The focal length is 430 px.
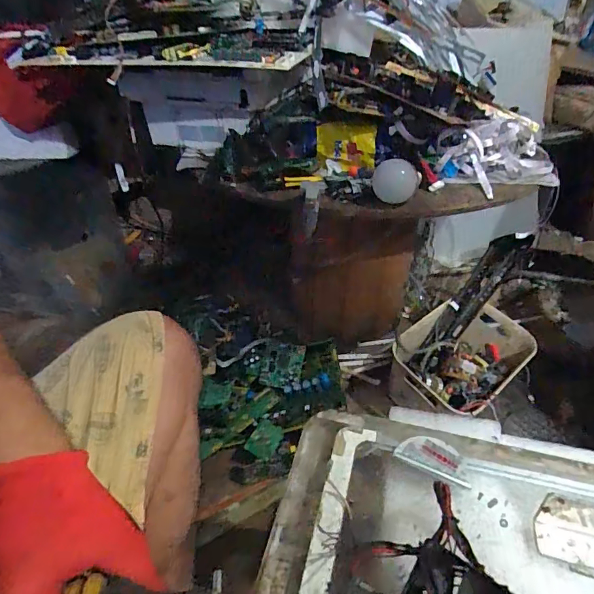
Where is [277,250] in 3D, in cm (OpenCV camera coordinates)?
(-6.2, -15.4, 140.2)

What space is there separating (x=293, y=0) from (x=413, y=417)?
2.279ft

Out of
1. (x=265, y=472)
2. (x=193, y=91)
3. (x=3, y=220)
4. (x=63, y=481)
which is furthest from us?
(x=3, y=220)

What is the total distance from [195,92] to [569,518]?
79.3 cm

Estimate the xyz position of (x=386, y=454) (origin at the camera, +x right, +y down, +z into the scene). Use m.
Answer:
(0.104, 0.180, 0.508)

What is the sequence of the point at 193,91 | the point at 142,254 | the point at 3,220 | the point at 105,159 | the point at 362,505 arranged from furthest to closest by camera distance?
the point at 142,254 > the point at 105,159 > the point at 3,220 > the point at 193,91 > the point at 362,505

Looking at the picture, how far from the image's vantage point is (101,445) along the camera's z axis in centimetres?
41.0

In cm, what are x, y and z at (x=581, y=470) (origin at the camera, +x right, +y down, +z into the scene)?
(32.3, 19.6, 48.9)

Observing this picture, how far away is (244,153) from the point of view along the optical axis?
74.1 centimetres

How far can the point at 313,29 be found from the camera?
2.474 ft

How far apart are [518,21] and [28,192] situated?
62.39 inches

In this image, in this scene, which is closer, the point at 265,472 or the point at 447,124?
the point at 447,124

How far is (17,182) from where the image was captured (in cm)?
105.3

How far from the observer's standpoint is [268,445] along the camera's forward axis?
866mm

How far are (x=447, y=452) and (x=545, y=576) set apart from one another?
13.8 cm

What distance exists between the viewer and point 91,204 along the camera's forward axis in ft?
4.74

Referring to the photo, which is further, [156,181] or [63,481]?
[156,181]

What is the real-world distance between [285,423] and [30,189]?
0.82 metres

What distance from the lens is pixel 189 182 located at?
51.06 inches

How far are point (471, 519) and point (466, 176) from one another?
1.705 ft

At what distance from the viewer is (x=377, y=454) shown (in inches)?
20.09

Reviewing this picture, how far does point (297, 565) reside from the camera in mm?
424

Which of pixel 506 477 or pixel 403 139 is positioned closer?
pixel 506 477
